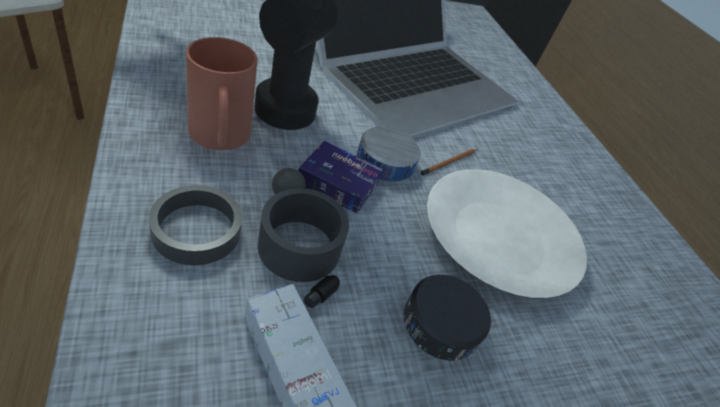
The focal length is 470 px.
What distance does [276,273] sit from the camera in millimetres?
496

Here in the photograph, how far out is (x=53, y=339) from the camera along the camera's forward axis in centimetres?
121.6

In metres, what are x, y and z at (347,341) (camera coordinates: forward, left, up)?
(0.463, 0.012, -0.135)

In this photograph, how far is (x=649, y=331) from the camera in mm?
566

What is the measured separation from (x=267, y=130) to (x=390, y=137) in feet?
0.563

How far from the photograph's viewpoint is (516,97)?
902mm

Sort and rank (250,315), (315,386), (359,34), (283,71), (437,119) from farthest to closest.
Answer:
(359,34), (437,119), (283,71), (250,315), (315,386)

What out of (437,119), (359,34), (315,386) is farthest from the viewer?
(359,34)

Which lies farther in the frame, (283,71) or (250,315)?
(283,71)

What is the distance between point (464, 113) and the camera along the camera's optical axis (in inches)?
31.25

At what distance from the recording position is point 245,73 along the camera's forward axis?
547 millimetres

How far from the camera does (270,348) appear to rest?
40.1 centimetres

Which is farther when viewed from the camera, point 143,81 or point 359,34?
point 359,34

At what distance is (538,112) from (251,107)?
1.804 ft

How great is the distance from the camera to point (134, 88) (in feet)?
2.151

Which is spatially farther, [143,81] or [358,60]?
[358,60]

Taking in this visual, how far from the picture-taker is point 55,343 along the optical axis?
3.970ft

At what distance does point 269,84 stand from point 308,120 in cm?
7.7

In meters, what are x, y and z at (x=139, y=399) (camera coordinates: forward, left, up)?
(0.384, 0.178, -0.159)

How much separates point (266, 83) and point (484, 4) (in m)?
0.771

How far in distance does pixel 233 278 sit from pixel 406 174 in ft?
0.899

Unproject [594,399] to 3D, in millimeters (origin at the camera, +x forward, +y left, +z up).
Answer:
(483, -239, -200)

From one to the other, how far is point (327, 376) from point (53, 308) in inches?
46.92
